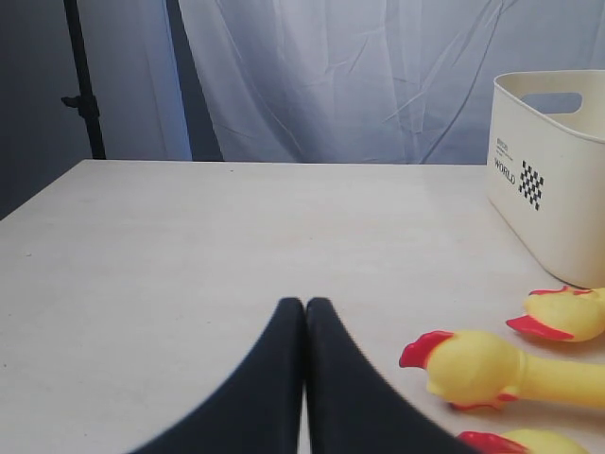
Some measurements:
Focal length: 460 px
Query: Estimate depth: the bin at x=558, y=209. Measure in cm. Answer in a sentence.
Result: The camera sees the bin at x=558, y=209 at a depth of 41.0 centimeters.
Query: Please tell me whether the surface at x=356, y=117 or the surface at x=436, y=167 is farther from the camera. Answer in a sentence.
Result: Of the surface at x=356, y=117 and the surface at x=436, y=167, the one sitting further away is the surface at x=356, y=117.
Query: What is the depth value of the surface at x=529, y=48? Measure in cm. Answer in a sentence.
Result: From the viewpoint of this photo, the surface at x=529, y=48 is 72.6 centimeters away.
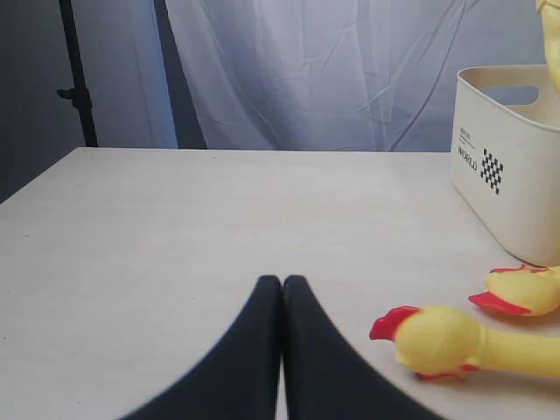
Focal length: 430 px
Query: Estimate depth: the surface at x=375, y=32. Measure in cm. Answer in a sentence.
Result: The camera sees the surface at x=375, y=32 at a depth of 74.0 centimeters.
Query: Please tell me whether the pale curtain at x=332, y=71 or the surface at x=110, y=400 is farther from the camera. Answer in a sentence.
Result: Of the pale curtain at x=332, y=71 and the surface at x=110, y=400, the one sitting further away is the pale curtain at x=332, y=71.
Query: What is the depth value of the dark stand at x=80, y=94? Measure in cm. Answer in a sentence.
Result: From the viewpoint of this photo, the dark stand at x=80, y=94 is 77.2 centimeters away.
